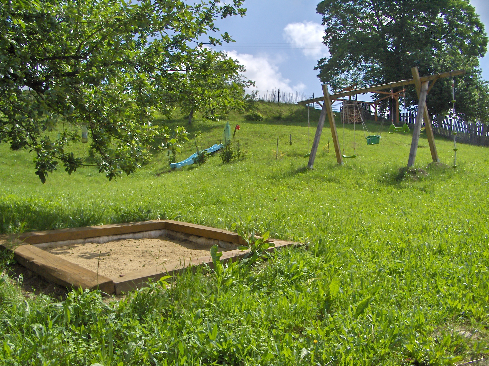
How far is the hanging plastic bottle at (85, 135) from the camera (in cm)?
689.1
